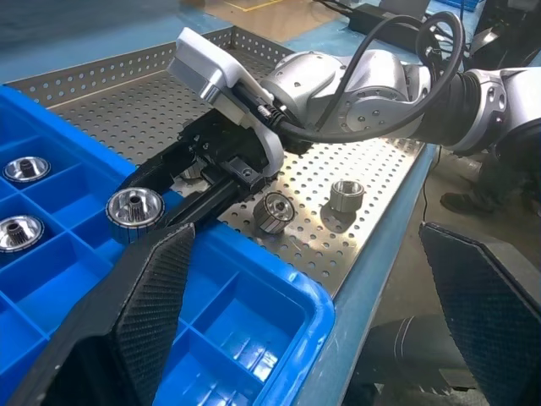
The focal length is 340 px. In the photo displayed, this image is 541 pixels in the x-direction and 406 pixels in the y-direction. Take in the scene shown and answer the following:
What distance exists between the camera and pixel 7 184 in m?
0.250

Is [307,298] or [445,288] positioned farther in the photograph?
[307,298]

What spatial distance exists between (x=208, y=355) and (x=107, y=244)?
122 millimetres

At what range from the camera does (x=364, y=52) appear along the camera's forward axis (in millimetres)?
258

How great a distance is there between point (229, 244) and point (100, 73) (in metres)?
0.342

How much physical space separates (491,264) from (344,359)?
0.656ft

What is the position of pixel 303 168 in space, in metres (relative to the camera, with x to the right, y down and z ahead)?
(0.037, -0.044, 0.395)

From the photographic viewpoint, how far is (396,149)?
0.469 m

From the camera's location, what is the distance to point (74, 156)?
0.275 meters

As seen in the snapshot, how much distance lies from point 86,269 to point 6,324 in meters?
0.055

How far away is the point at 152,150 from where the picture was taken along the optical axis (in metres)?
0.369

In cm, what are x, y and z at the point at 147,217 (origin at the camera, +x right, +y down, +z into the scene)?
(-7.8, 0.8, 20.7)

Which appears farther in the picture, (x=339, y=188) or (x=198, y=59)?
(x=339, y=188)

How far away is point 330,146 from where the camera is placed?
44.1 cm

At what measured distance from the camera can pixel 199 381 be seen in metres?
0.200

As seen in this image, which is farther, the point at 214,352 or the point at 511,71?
the point at 511,71

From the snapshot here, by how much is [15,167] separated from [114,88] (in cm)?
21.5

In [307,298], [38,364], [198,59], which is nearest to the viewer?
[38,364]

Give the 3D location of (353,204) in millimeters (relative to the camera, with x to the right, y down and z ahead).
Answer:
(83, -1, 337)

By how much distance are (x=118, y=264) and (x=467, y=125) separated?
0.922ft

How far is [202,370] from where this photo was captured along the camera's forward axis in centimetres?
20.5

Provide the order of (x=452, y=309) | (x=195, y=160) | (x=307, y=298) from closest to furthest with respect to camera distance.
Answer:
(x=452, y=309), (x=307, y=298), (x=195, y=160)

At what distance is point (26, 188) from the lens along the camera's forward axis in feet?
0.881
